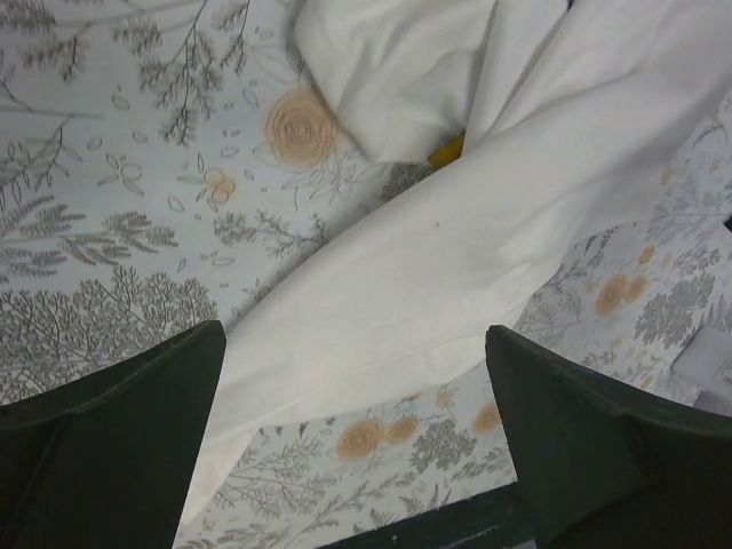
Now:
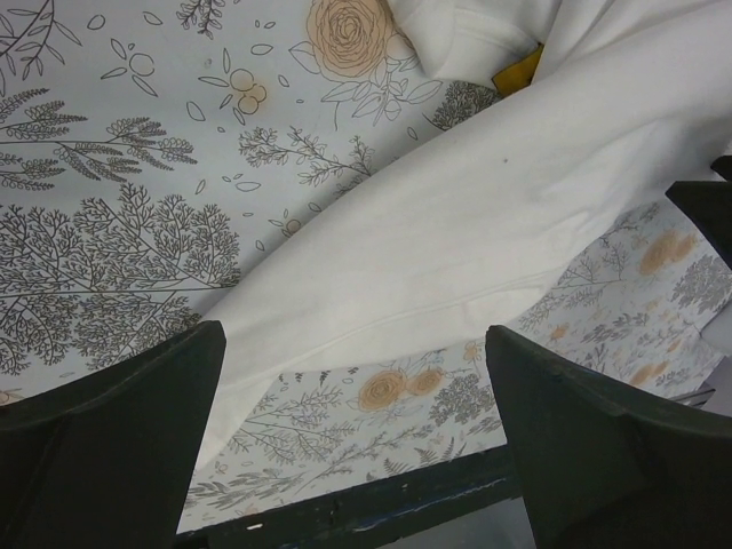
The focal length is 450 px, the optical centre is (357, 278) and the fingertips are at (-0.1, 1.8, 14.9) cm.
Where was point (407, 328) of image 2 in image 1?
[375, 378]
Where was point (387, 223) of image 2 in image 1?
[345, 286]
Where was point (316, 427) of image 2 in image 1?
[299, 479]
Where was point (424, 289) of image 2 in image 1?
[387, 341]
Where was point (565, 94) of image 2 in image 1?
[485, 170]
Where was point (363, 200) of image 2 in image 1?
[321, 265]
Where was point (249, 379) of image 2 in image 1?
[231, 433]
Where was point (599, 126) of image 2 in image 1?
[520, 192]
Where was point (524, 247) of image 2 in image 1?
[474, 298]
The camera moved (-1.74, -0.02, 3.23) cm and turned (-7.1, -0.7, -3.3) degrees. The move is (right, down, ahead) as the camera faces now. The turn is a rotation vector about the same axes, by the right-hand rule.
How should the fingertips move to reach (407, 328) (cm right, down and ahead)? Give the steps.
Same point in image 1: (375, 378)
Lens distortion: small
With the camera's turn undone = (375, 378) rotated by (7.1, 0.7, 3.3) degrees = (376, 322)
Shift in x = 376 − 407 = -31 px
Pixels from centre = 376 − 357 = 19 px
Depth = (focal length × move right − pixels from centre × move ahead) ÷ shift = (450 × (-1.74) − 19 × 3.23) ÷ (-31) = (-783 − 61.37) ÷ (-31) = -844.37 ÷ (-31) = 27.2 cm
Right of the camera = (x − centre x) × depth ÷ focal length = (407 − 357) × 27.2 ÷ 450 = 3.0 cm
Down from the camera = (y − centre y) × depth ÷ focal length = (328 − 278) × 27.2 ÷ 450 = 3.0 cm
From the fingertips = (right, down, depth) − fingertips = (3.0, 3.0, 27.2) − (-0.1, 1.8, 14.9) = (3.1, 1.2, 12.3) cm
If I closed now, would that point be between the fingertips? no
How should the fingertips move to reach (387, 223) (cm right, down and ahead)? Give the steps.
Same point in image 1: (345, 286)
Lens distortion: small
With the camera's turn undone = (345, 286) rotated by (7.1, 0.7, 3.3) degrees = (352, 230)
Shift in x = 352 − 387 = -35 px
Pixels from centre = 352 − 357 = -5 px
Depth = (focal length × move right − pixels from centre × move ahead) ÷ shift = (450 × (-1.74) − (-5) × 3.23) ÷ (-35) = (-783 − (-16.15)) ÷ (-35) = -766.85 ÷ (-35) = 21.9 cm
Right of the camera = (x − centre x) × depth ÷ focal length = (387 − 357) × 21.9 ÷ 450 = 1.5 cm
Down from the camera = (y − centre y) × depth ÷ focal length = (223 − 278) × 21.9 ÷ 450 = -2.7 cm
From the fingertips = (right, down, depth) − fingertips = (1.5, -2.7, 21.9) − (-0.1, 1.8, 14.9) = (1.6, -4.5, 7.0) cm
If I closed now, would that point be between the fingertips? no
